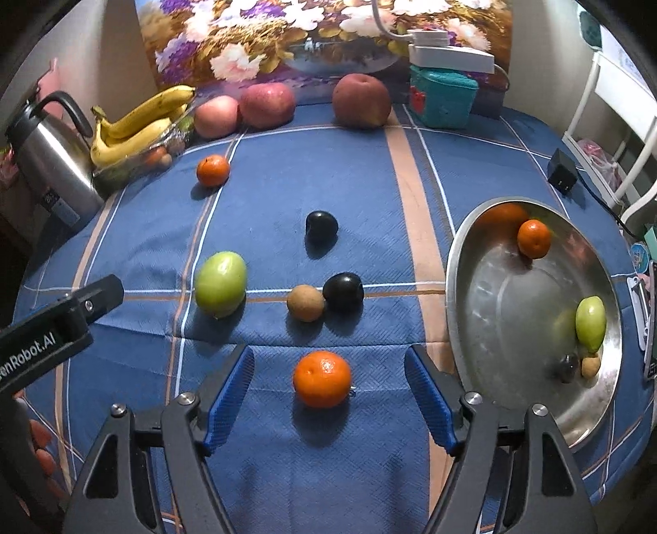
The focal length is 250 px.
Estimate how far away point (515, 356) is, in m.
0.15
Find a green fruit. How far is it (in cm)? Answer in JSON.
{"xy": [220, 284], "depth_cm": 16.6}
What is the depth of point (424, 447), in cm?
13.7
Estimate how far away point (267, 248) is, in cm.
21.2
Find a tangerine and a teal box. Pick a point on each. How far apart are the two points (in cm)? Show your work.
Tangerine: at (322, 375), depth ≈ 13.9 cm
Teal box: at (443, 95), depth ≈ 22.9 cm
Difference across the image ≈ 32.8 cm
Depth difference = 22.9 − 13.9 = 9.0 cm
Total distance = √(difference across the image² + depth difference²) = √(32.8² + 9.0²) = 34.0 cm
